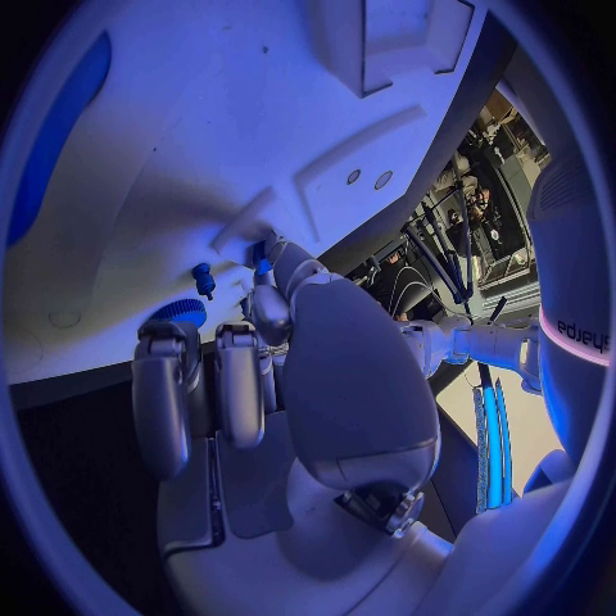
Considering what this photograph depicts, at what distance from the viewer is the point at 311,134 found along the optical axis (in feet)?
0.25

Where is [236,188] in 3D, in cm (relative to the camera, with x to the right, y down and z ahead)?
(-3.6, -5.2, 8.1)

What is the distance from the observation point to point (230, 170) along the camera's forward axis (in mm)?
70

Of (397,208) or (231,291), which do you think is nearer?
(231,291)

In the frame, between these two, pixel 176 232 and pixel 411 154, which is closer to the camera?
pixel 176 232

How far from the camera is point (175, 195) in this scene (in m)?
0.06

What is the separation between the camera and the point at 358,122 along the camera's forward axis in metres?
0.08

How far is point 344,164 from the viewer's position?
3.95 inches

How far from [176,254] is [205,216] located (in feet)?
0.10

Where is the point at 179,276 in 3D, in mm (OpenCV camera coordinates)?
(-90, -18, 105)

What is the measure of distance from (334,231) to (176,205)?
0.551 feet

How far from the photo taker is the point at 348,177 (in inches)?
4.52

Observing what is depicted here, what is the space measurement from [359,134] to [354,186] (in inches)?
1.61

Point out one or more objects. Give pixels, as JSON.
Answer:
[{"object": "small blue peg", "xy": [262, 266]}]

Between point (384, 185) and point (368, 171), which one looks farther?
point (384, 185)

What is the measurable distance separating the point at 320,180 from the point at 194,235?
3.32 inches

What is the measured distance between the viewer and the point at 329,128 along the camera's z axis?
79 millimetres

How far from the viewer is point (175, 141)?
4.2 centimetres
